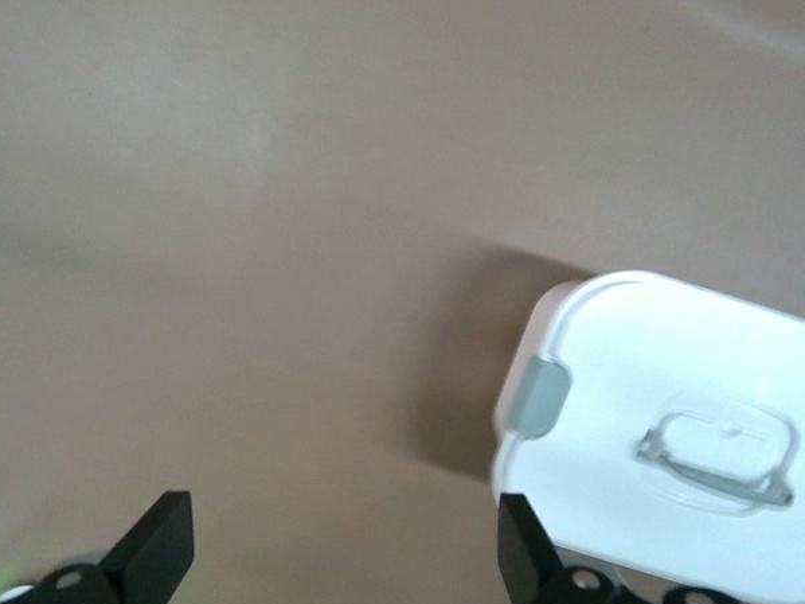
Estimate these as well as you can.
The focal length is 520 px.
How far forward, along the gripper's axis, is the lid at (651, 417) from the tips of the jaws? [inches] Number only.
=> 10.4
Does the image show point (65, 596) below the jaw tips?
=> yes
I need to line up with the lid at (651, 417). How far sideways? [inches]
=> right by 9.3
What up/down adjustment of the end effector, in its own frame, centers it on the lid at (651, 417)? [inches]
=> down by 1.4
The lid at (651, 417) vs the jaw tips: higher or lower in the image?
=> higher
